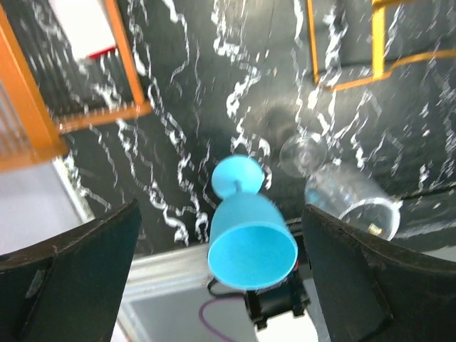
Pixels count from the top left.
[INFO] pixel of the blue goblet: (250, 239)
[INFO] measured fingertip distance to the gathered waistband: Can't see any gathered waistband.
